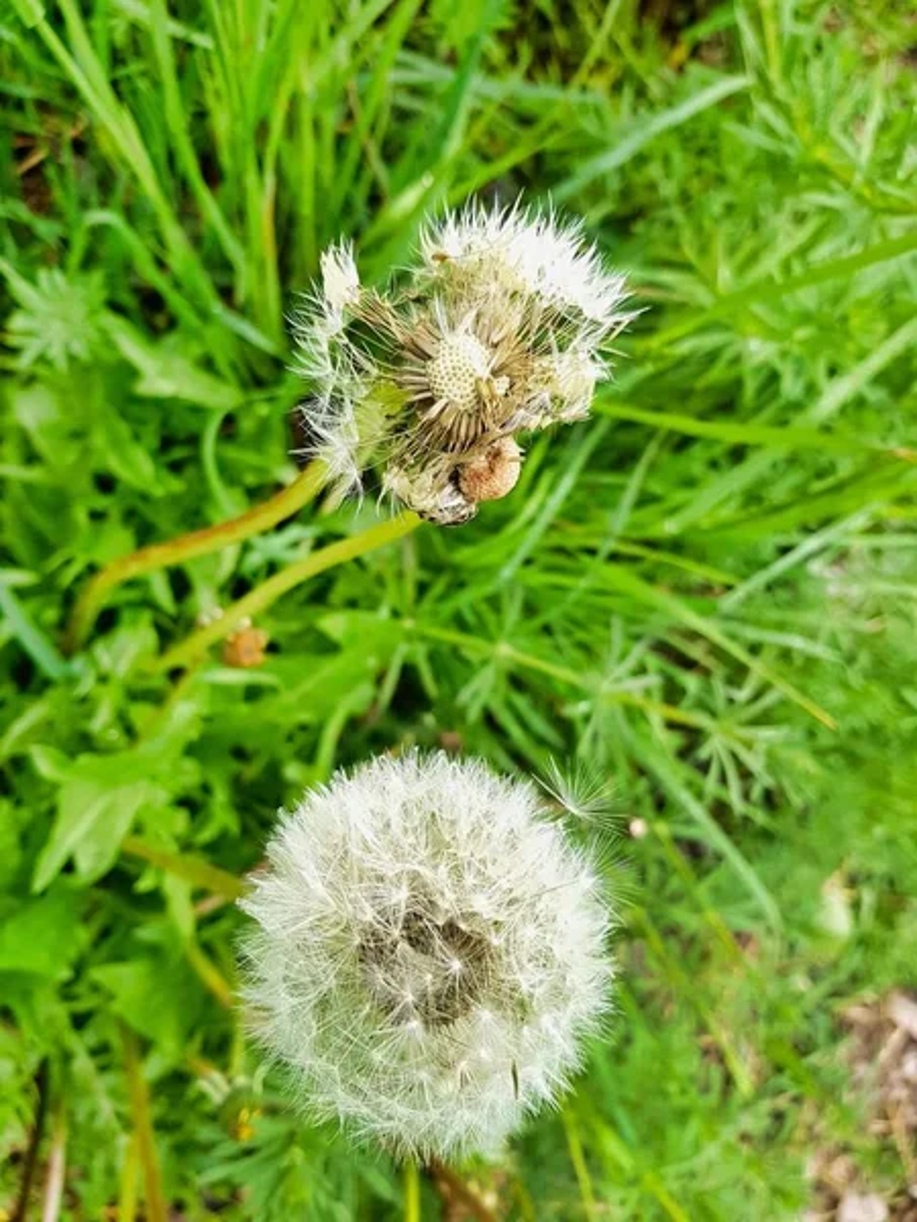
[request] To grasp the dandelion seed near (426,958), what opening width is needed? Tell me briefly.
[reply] Just about 44mm.
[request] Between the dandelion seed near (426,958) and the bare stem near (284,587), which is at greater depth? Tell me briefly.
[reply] Probably the bare stem.
